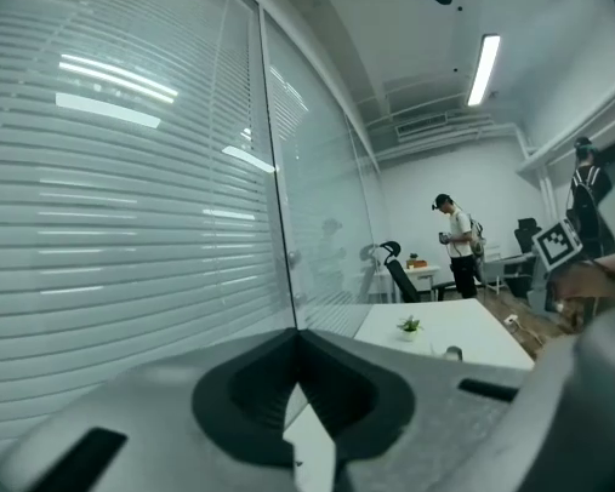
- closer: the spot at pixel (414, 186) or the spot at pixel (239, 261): the spot at pixel (239, 261)
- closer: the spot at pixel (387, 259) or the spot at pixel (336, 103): the spot at pixel (336, 103)
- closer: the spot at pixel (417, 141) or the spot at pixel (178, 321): the spot at pixel (178, 321)
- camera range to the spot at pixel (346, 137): 1.23 m
